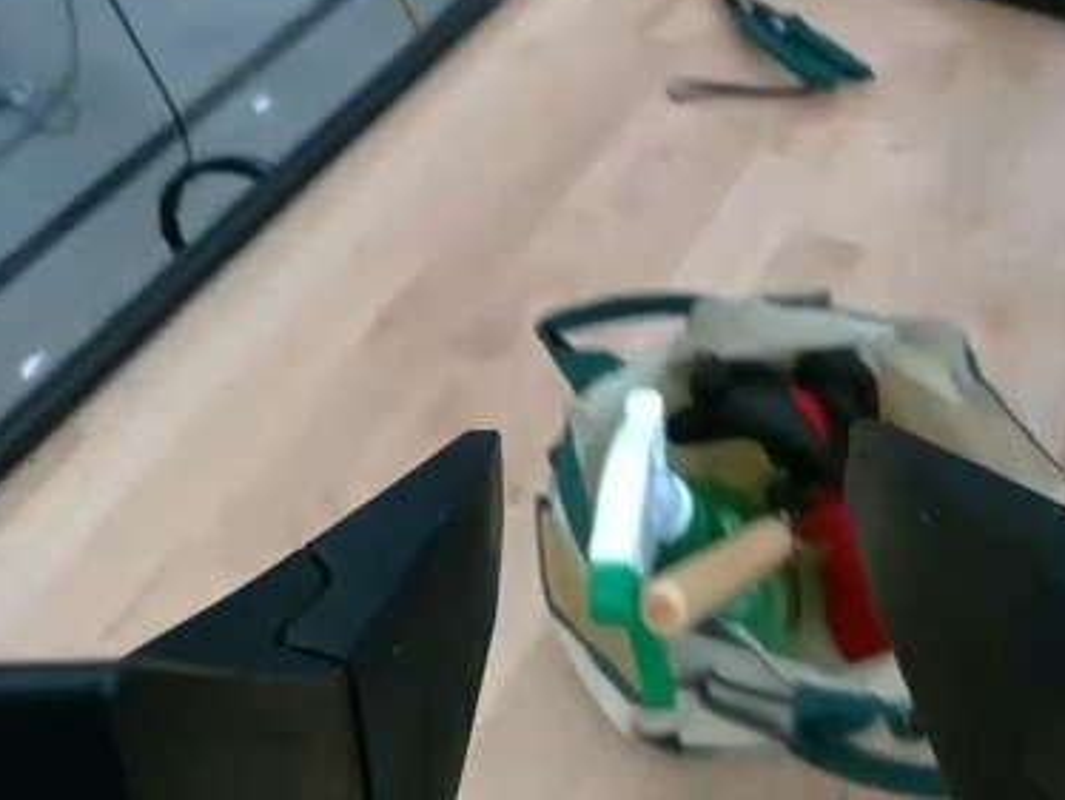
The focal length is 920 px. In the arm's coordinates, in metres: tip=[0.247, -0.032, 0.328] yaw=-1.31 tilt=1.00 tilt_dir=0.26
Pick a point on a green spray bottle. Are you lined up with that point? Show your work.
Green spray bottle: at (627, 508)
Where the gripper would land if lowered straight down: below the picture
Gap right in the picture ≈ 0.004 m
Gap up in the picture ≈ 0.072 m
Picture right, in the arm's axes = (cos(yaw), sin(yaw)) = (cos(-1.31), sin(-1.31)) = (0.258, -0.966)
Picture up, in the arm's axes = (-sin(yaw), cos(yaw)) = (0.966, 0.258)
Move = gap right × picture right + gap up × picture up = 0.004 × (0.258, -0.966) + 0.072 × (0.966, 0.258) = (0.071, 0.015) m
Target = tip + move = (0.247, -0.032) + (0.071, 0.015) = (0.318, -0.017) m
Distance to move = √(0.071² + 0.015²) = 0.073 m
Lined up (within 0.02 m)? 0.073 ≥ 0.02, so no
